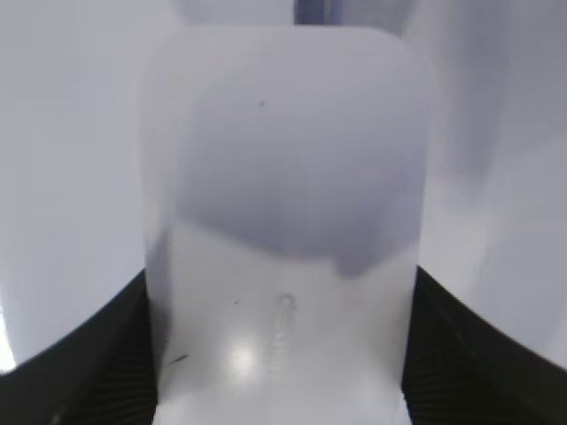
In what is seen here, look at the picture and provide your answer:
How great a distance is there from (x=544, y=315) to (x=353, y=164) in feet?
0.656

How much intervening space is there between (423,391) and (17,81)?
6.39 inches

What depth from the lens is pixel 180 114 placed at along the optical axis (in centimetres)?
8.8

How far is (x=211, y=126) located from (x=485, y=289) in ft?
0.620

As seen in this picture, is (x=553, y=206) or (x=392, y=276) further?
(x=553, y=206)

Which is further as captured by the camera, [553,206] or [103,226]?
[553,206]

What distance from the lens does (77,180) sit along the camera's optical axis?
0.564 feet

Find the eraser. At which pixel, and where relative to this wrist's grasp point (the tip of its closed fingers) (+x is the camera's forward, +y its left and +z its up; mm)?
(283, 203), offset (-28, -1, 24)

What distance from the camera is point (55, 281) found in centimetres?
18.8

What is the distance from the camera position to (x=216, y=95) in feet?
0.288

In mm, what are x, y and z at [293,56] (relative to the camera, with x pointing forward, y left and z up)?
(88, -2, 28)

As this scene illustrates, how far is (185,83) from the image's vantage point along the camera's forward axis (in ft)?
0.286

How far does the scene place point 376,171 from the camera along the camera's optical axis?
0.307ft

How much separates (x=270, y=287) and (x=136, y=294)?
3.0 centimetres

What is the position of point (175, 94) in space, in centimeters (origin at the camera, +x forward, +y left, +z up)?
(8.8, 2.2, 2.1)

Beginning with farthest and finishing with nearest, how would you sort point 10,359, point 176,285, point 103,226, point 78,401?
point 10,359
point 103,226
point 176,285
point 78,401

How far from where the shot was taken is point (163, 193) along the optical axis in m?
0.092

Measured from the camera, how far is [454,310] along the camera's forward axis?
0.090 metres
